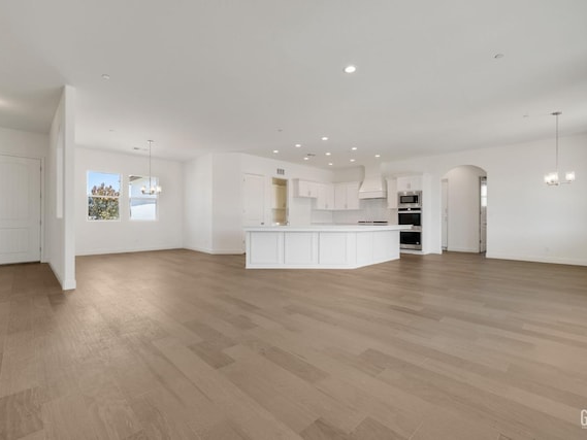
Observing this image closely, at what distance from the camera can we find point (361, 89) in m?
4.19

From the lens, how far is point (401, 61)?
3.44 metres

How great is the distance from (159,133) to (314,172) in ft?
19.6

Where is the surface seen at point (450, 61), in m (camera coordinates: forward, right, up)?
(3.44, 1.93, 1.96)

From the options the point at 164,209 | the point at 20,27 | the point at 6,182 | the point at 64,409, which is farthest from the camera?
the point at 164,209

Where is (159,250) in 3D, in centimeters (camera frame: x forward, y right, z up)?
(908, -441, -101)

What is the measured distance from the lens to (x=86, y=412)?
1569 millimetres

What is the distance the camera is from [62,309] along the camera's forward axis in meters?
3.35

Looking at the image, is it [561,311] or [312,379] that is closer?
[312,379]

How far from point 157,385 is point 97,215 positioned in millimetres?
8071

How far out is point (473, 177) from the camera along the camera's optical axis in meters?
9.35

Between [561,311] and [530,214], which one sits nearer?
[561,311]

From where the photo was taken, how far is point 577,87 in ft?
13.7

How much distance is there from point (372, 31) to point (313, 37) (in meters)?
0.62

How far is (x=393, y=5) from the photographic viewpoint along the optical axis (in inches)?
99.2

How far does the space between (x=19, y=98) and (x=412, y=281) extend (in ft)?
24.0

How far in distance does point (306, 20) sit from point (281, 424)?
3.30 m

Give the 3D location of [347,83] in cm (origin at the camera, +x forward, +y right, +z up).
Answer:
(403, 77, 197)

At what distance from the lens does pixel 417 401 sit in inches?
66.7

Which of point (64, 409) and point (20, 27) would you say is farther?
point (20, 27)

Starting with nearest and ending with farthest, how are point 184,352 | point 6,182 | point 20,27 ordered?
point 184,352
point 20,27
point 6,182

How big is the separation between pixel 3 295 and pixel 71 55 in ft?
11.3

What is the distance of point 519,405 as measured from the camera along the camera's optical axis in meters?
1.66
